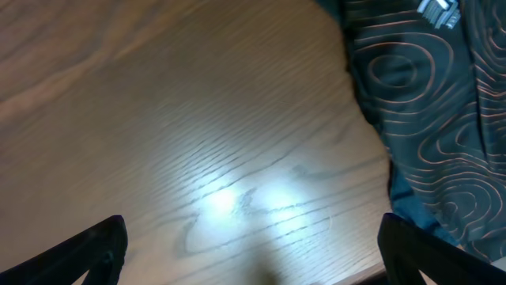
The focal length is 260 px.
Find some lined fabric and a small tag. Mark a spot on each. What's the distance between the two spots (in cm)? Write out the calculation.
Lined fabric: pixel (428, 70), depth ≈ 21.8 cm
Small tag: pixel (439, 11), depth ≈ 19.1 cm
Gap in the image plane ≈ 3.8 cm
Depth gap = 21.8 - 19.1 = 2.7 cm
Straight-line distance = √(gap in the image plane² + depth gap²) = √(3.8² + 2.7²) = 4.7 cm
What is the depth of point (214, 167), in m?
0.273
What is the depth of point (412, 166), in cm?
26.7
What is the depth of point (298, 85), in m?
0.249
